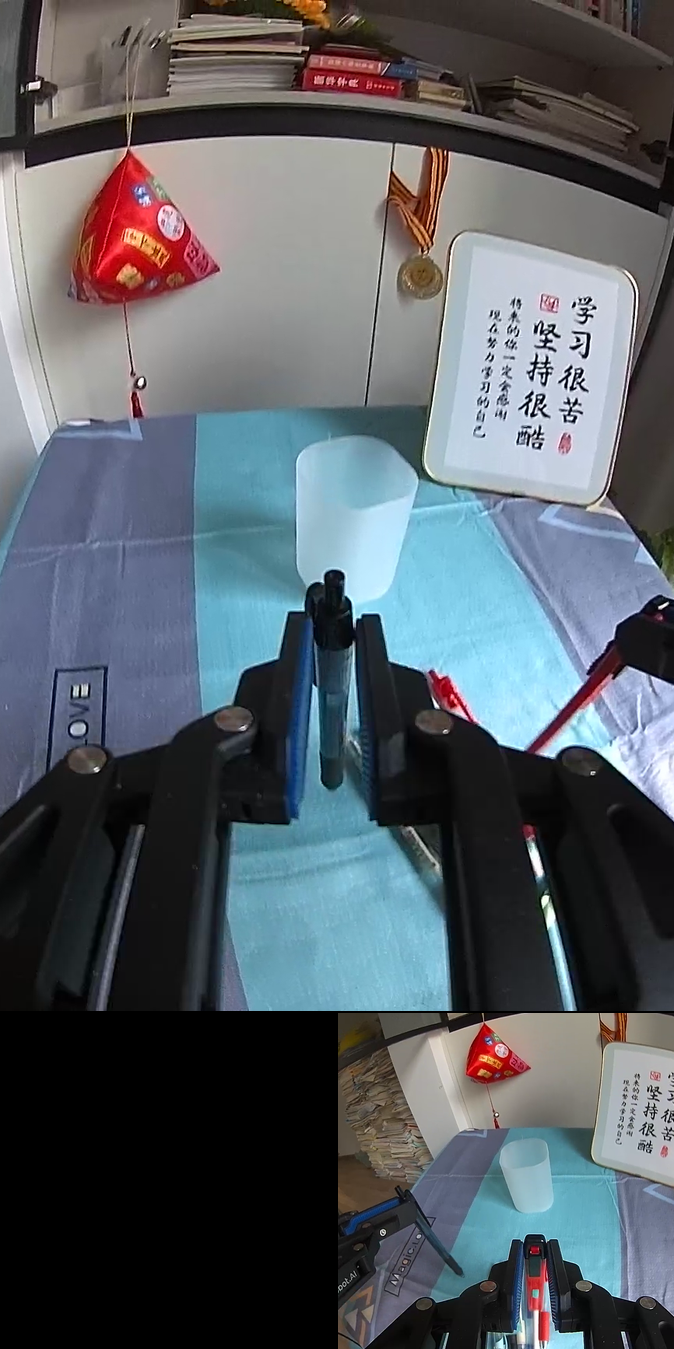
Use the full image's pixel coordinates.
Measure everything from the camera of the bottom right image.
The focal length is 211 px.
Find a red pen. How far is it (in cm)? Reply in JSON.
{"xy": [536, 1265], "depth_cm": 11.8}
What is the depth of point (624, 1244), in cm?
27.1
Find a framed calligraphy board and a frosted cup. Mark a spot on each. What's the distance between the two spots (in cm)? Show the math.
Framed calligraphy board: at (649, 1115), depth ≈ 30.8 cm
Frosted cup: at (527, 1177), depth ≈ 28.0 cm
Offset in the image plane ≈ 23.4 cm
Depth offset = 30.8 - 28.0 = 2.8 cm
Distance = √(offset in the image plane² + depth offset²) = √(23.4² + 2.8²) = 23.6 cm
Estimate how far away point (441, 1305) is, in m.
0.07
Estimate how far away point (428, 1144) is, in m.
0.88
